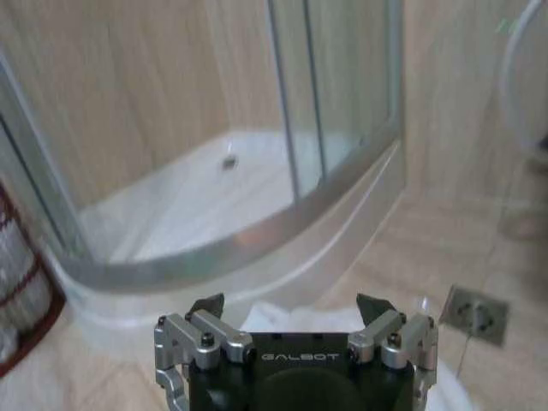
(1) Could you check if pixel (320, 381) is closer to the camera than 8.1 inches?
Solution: Yes
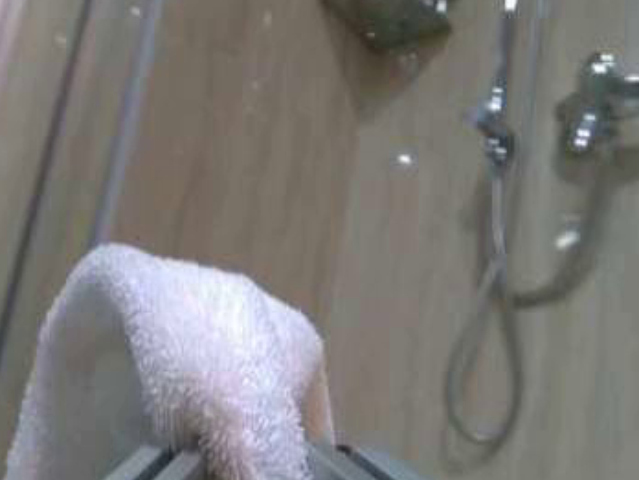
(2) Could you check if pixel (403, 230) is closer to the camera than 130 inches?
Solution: Yes
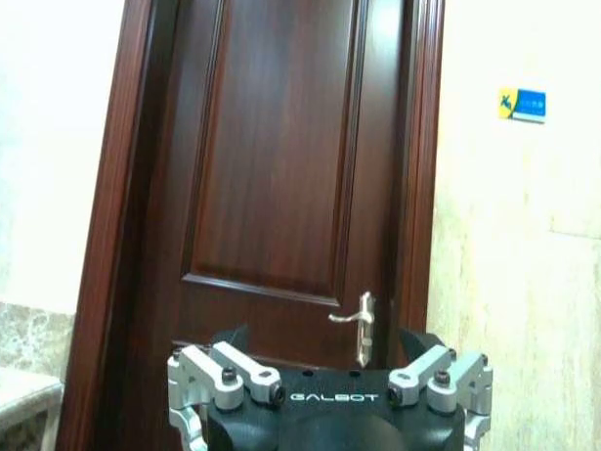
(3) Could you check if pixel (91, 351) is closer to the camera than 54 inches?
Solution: Yes
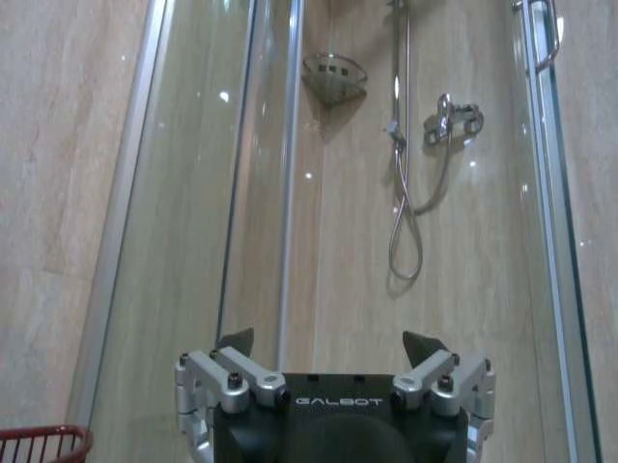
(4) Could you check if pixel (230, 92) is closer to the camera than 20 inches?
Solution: No
